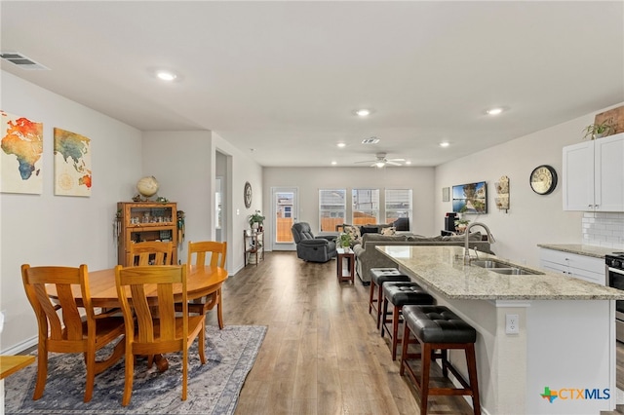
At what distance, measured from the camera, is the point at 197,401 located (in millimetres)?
2119

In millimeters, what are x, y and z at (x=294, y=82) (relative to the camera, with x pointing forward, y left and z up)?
(2902, 164, 1204)

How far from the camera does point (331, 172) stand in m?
9.38

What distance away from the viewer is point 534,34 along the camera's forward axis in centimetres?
211

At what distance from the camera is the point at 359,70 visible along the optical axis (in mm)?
2656

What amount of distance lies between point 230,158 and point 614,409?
233 inches

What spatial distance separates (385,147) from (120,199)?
4794 millimetres

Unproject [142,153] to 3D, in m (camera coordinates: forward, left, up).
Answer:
(4.93, 2.76, 0.88)

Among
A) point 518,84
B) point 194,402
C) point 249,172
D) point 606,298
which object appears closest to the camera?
point 606,298

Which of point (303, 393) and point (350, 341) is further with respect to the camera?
point (350, 341)

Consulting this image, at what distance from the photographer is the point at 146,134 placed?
492cm

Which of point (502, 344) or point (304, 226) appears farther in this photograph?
point (304, 226)

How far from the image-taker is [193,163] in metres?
4.86

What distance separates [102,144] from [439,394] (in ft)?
15.2

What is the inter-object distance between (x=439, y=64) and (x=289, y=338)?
295cm

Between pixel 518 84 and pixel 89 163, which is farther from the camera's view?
pixel 89 163

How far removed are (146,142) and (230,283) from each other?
274 centimetres

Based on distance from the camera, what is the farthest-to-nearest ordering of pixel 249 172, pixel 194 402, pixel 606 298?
pixel 249 172, pixel 194 402, pixel 606 298

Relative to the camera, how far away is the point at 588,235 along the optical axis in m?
3.97

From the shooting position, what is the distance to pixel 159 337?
215 centimetres

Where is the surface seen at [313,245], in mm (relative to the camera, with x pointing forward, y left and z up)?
(7270, -35, -904)

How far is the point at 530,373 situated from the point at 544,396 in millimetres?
156

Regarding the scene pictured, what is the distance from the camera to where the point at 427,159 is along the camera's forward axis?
25.6 feet
